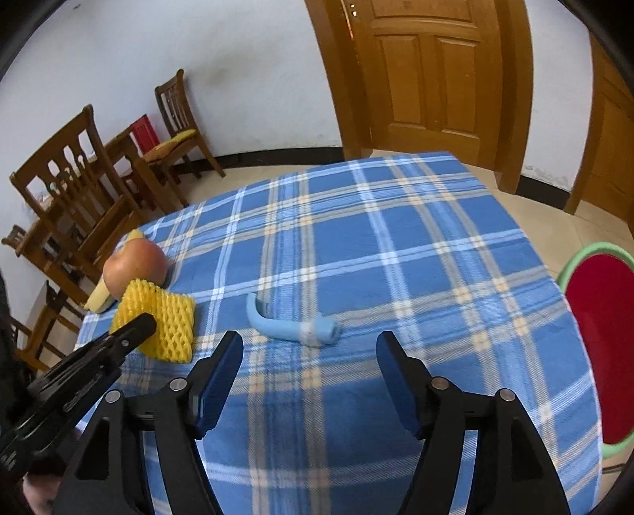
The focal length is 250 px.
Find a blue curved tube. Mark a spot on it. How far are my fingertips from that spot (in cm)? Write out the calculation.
Where the fingertips would meet: pixel (313, 338), depth ≈ 12.9 cm
Blue curved tube: pixel (291, 323), depth ≈ 15.4 cm
Ahead = object depth - fingertip depth = 15.4 - 12.9 = 2.5 cm
Right of the fingertips ≈ -1.4 cm
Down from the fingertips ≈ -0.3 cm
Straight-line distance = √(ahead² + right² + down²) = √(2.5² + (-1.4)² + (-0.3)²) = 2.9 cm
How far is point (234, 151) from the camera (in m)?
1.579
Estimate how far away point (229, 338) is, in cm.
10.4
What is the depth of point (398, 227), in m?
0.206
